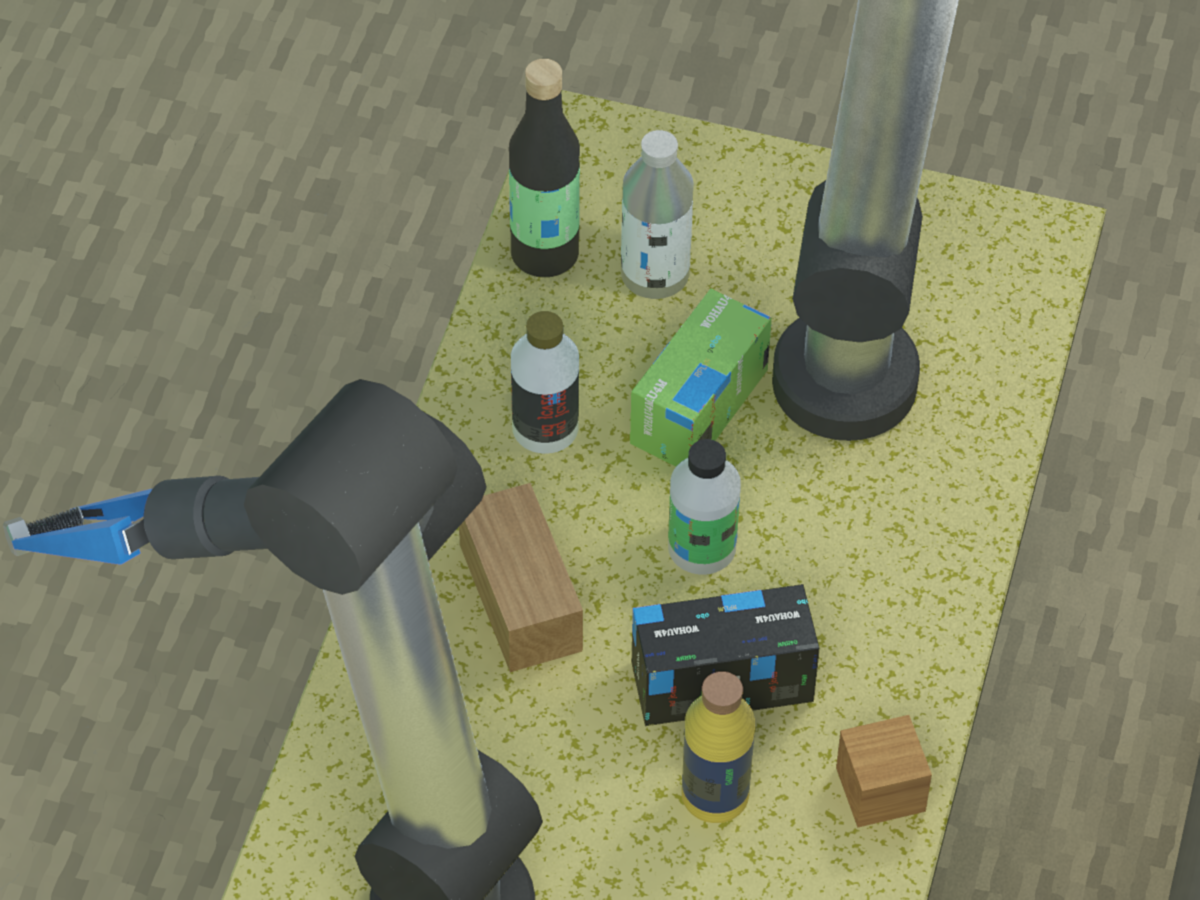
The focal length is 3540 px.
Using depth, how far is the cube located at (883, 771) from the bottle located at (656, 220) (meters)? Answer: approx. 0.54 metres
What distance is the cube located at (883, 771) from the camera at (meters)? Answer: approx. 2.72 metres
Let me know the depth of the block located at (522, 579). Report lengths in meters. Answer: approx. 2.82 metres
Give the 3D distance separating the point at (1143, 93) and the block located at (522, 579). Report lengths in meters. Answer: approx. 1.62 metres
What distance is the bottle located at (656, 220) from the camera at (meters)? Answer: approx. 2.98 metres
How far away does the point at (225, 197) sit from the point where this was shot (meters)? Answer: approx. 4.08 metres
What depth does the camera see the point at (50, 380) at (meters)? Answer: approx. 3.92 metres
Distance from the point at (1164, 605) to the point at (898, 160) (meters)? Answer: approx. 1.16 metres
